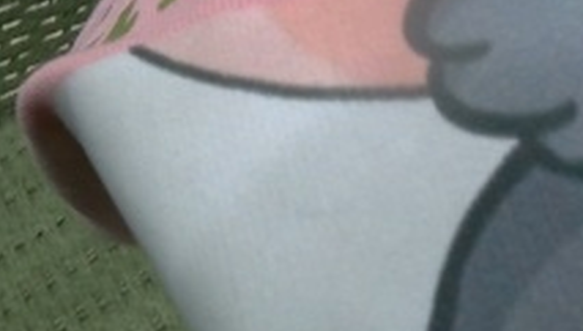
Q: Has the printed fabric seen at (458, 187) got more than 0.1 metres of space between it and the camera? Write 1 for yes and 0 for no.
A: 0
Q: Calculate the distance from pixel (102, 326) to the printed fabric seen at (458, 187). Answer in meters.
A: 0.264 metres
Q: Can you tell how far pixel (9, 135) is from the camera (meters)?
A: 0.349 metres
Q: pixel (69, 253) or pixel (348, 247) nearer to camera
A: Pixel (348, 247)
Q: For this image, determine the depth of pixel (102, 326). Answer in meters.
A: 0.287 metres
Q: Is pixel (15, 53) more than 0.5 metres from where the picture was taken? Write 1 for yes and 0 for no.
A: 0
Q: Quick one: depth of pixel (116, 288) (meters)?
A: 0.297 metres
Q: Taking 0.49 metres as the threshold, is pixel (165, 318) beyond it from the camera? Write 1 for yes and 0 for no.
A: 0
